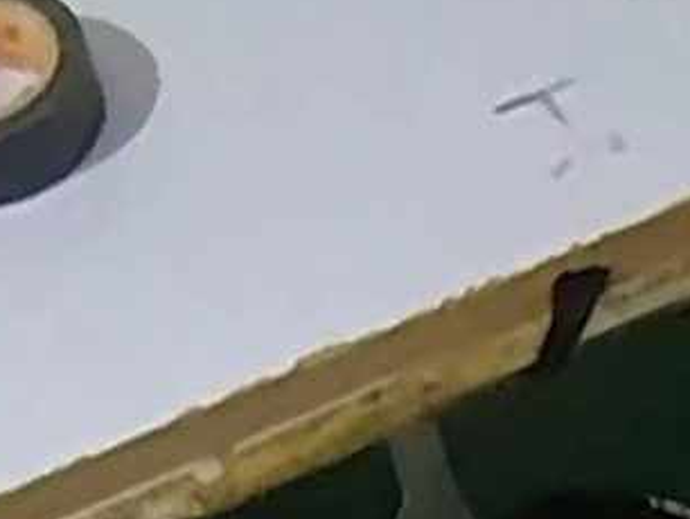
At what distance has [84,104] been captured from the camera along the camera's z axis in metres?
0.332

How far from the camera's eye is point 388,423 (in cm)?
30.9

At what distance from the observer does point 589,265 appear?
0.307 metres

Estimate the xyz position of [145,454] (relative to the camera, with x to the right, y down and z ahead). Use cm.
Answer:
(-3.7, 3.6, 29.1)

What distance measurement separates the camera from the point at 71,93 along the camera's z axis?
1.078 feet

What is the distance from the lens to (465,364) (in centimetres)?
30.9

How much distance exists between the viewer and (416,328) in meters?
0.299

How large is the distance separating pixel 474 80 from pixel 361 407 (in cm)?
28.7

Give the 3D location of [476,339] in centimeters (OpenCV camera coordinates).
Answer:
(2.6, 1.6, 30.7)

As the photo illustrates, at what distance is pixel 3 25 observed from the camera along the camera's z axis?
0.338m

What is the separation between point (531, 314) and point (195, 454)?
7.1 cm

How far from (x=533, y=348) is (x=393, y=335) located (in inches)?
1.26

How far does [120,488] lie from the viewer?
291mm

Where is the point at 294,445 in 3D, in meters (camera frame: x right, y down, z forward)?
(-0.010, 0.036, 0.303)

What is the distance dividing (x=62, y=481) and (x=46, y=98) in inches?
3.18

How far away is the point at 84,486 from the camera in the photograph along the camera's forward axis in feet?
0.944
